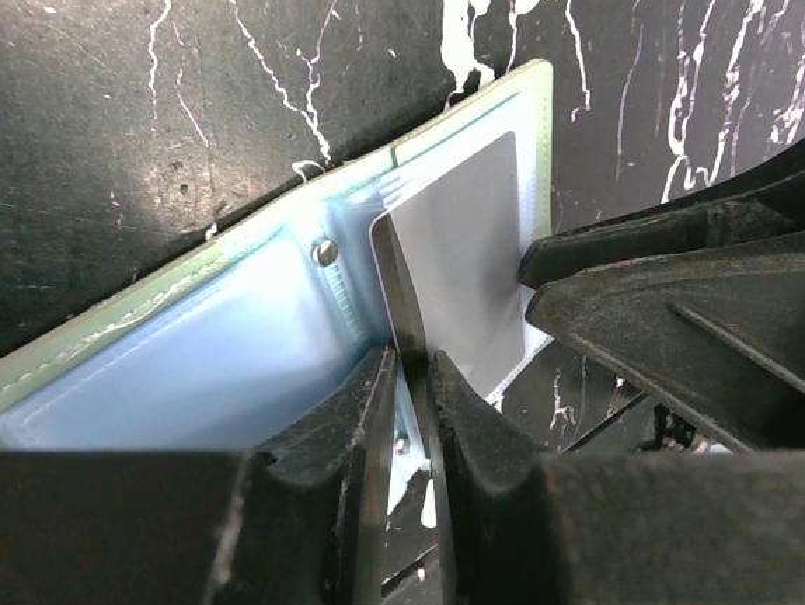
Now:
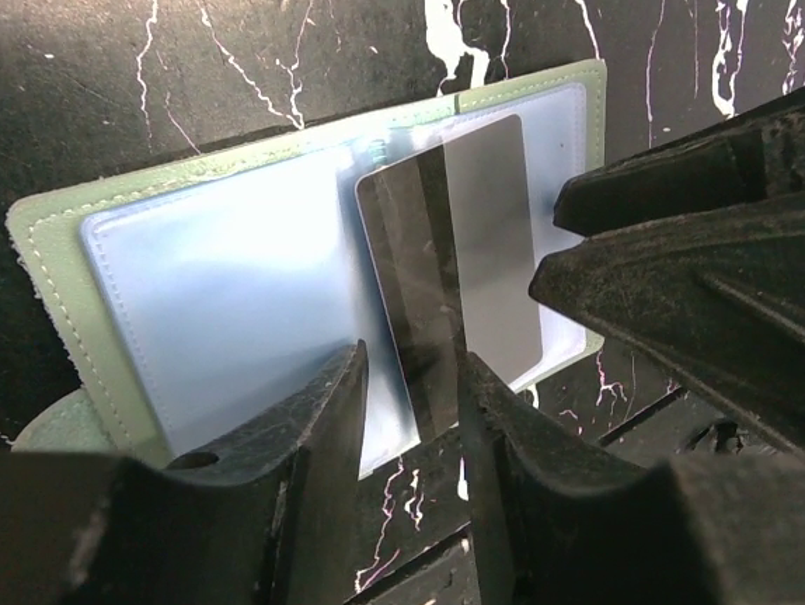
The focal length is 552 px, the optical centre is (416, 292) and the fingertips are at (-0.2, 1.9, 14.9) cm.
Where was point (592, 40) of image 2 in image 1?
[581, 71]
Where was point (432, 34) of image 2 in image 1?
[447, 45]
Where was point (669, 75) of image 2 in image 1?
[638, 113]
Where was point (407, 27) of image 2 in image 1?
[425, 34]
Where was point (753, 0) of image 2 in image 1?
[706, 53]
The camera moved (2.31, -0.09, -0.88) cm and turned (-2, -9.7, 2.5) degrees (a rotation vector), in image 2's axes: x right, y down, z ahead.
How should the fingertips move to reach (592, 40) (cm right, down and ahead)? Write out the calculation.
Same point in image 1: (581, 71)
Lens distortion: small
With the camera's turn undone = (581, 71) rotated by (2, 9.7, -2.5) degrees = (681, 22)
Parallax in x = 681 - 592 = 89 px
Pixels from centre = 681 - 416 = 265 px
Depth = (focal length · move right - pixels from centre · move ahead) / parallax = (552 · 2.31 - 265 · (-0.88)) / 89 = (1275.12 - (-233.2)) / 89 = 1508.32 / 89 = 16.9 cm
Right of the camera ≈ 5.5 cm
Down from the camera ≈ -7.9 cm
From the fingertips = (right, down, depth) - fingertips = (5.5, -7.9, 16.9) - (-0.2, 1.9, 14.9) = (5.7, -9.8, 2.0) cm
Would the fingertips close on that exact spot? no
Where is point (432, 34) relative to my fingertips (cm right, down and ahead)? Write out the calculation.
Same point in image 1: (447, 45)
Lens distortion: small
With the camera's turn undone = (447, 45) rotated by (2, 9.7, -2.5) degrees = (532, 12)
Parallax in x = 532 - 432 = 100 px
Pixels from centre = 532 - 416 = 116 px
Depth = (focal length · move right - pixels from centre · move ahead) / parallax = (552 · 2.31 - 116 · (-0.88)) / 100 = (1275.12 - (-102.08)) / 100 = 1377.2 / 100 = 13.8 cm
Right of the camera = (x - centre x) · depth / focal length = (432 - 416) · 13.8 / 552 = 0.4 cm
Down from the camera = (y - centre y) · depth / focal length = (34 - 292) · 13.8 / 552 = -6.5 cm
From the fingertips = (right, down, depth) - fingertips = (0.4, -6.5, 13.8) - (-0.2, 1.9, 14.9) = (0.6, -8.4, -1.1) cm
Would the fingertips close on that exact spot? no
